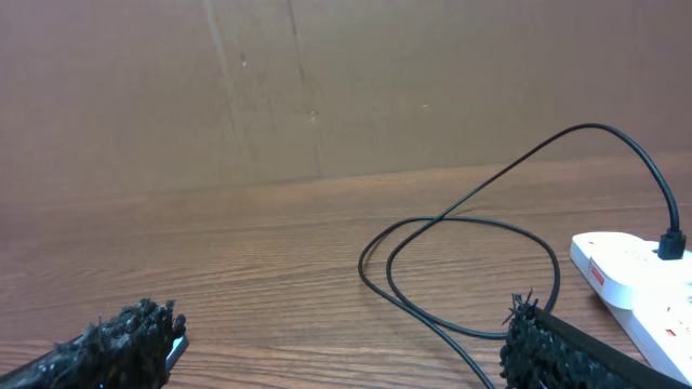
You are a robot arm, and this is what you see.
The approach-axis offset between the TCP and the plug is 5.8 inches.
Measured left/right from the fingertips, the white adapter sits 8.6 inches right.
The sideways correction needed to align the end effector with the plug is 9.6 inches right.
Ignoring sideways offset, the white adapter is ahead of the fingertips along the tool axis by 5.3 inches.
